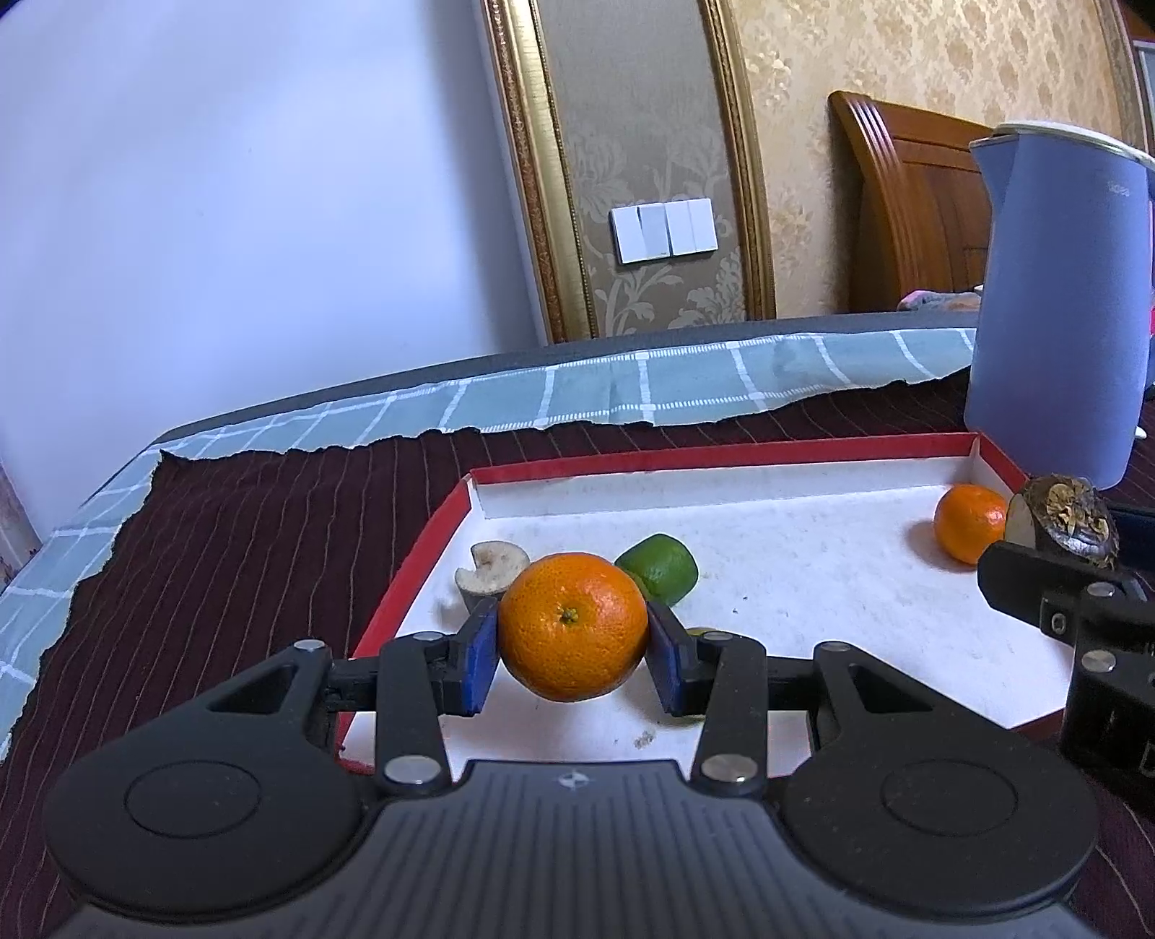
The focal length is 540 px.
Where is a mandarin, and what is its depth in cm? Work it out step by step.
Pixel: (571, 617)
Edges: (499, 627), (647, 627)
Apparent size = 647 - 499 = 148 px
Real size ≈ 3.8 cm
Distance from the camera = focal length · real size / apparent size = 540 · 3.8 / 148 = 13.9 cm
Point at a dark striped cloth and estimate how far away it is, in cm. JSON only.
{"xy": [242, 555], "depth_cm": 33.9}
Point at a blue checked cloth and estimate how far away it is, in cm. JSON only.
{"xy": [720, 379], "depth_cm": 46.4}
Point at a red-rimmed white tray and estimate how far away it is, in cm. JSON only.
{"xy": [812, 539], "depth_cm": 26.0}
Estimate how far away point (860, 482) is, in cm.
28.1
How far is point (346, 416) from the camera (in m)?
0.553
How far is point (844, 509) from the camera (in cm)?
27.3
